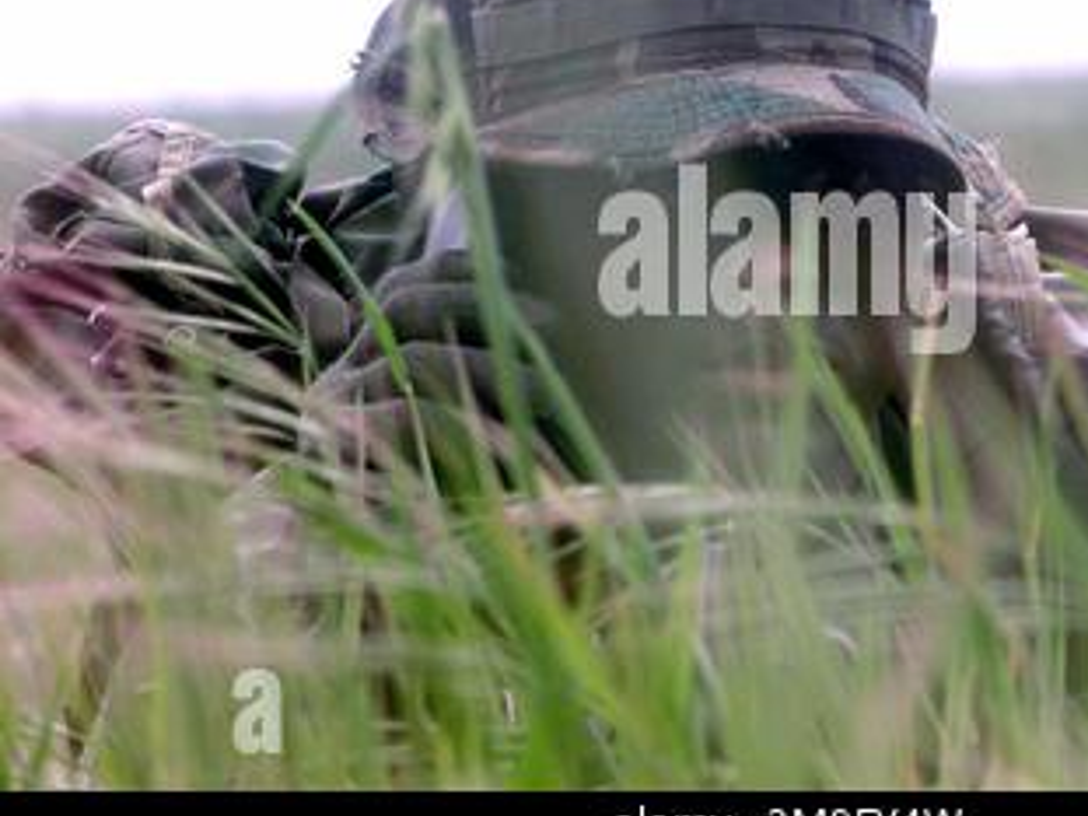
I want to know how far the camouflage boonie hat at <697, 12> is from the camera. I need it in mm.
1556 millimetres from the camera.

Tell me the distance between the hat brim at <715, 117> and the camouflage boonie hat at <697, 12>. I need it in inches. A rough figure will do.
Just about 3 inches.

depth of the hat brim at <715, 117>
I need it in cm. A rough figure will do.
150 centimetres.

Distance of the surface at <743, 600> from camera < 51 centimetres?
No

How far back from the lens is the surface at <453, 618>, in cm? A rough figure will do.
I'd estimate 123 centimetres.

